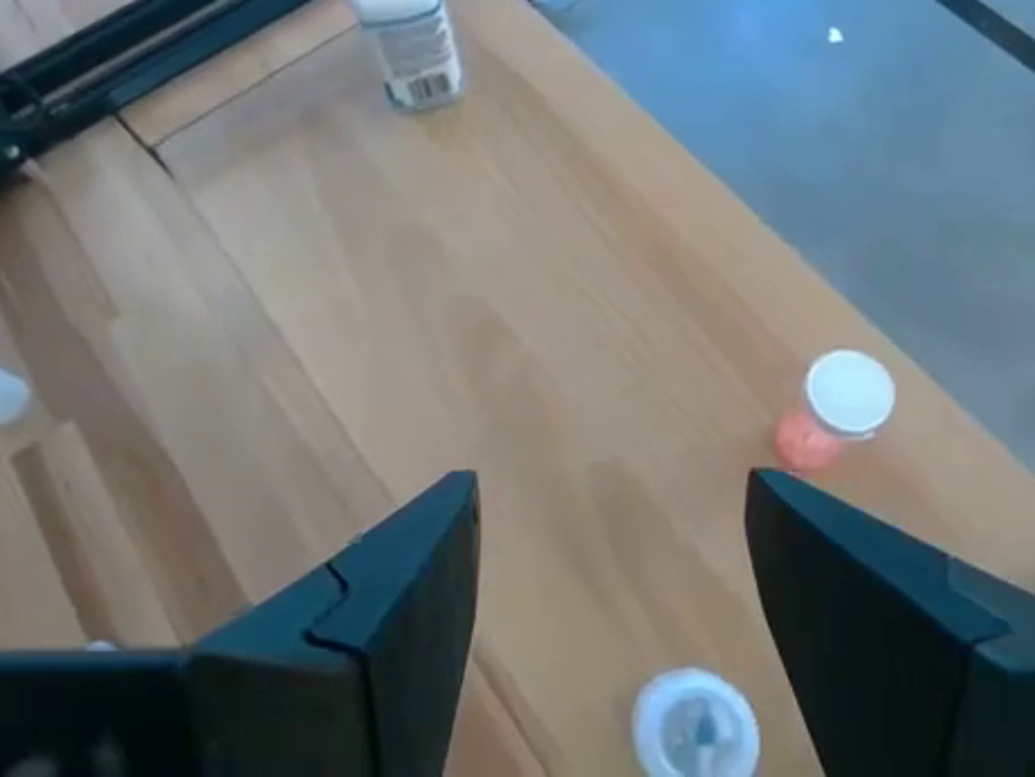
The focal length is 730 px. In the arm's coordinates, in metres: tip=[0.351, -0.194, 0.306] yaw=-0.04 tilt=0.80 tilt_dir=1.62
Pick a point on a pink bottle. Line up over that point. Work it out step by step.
Pink bottle: at (843, 414)
Where the gripper would land: (626, 619)
Offset right in the image ≈ 0.067 m
Offset up in the image ≈ 0.053 m
Image right, in the arm's axes = (cos(yaw), sin(yaw)) = (cos(-0.04), sin(-0.04)) = (0.999, -0.040)
Image up, in the arm's axes = (-sin(yaw), cos(yaw)) = (0.040, 0.999)
Move = offset right * image right + offset up * image up = 0.067 * (0.999, -0.040) + 0.053 * (0.040, 0.999) = (0.069, 0.050) m
New position = tip + move = (0.351, -0.194) + (0.069, 0.050) = (0.420, -0.144) m
Length of the move = sqrt(0.069^2 + 0.050^2) = 0.085 m
Already lined up (within 0.02 m)? 0.085 >= 0.02, so no
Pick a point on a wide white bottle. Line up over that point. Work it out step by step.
Wide white bottle: at (398, 3)
Where the gripper would land: (626, 619)
Offset right in the image ≈ -0.086 m
Offset up in the image ≈ 0.235 m
Image right, in the arm's axes = (cos(yaw), sin(yaw)) = (cos(-0.04), sin(-0.04)) = (0.999, -0.040)
Image up, in the arm's axes = (-sin(yaw), cos(yaw)) = (0.040, 0.999)
Move = offset right * image right + offset up * image up = -0.086 * (0.999, -0.040) + 0.235 * (0.040, 0.999) = (-0.077, 0.238) m
New position = tip + move = (0.351, -0.194) + (-0.077, 0.238) = (0.274, 0.044) m
Length of the move = sqrt((-0.077)^2 + 0.238^2) = 0.250 m
Already lined up (within 0.02 m)? 0.250 >= 0.02, so no
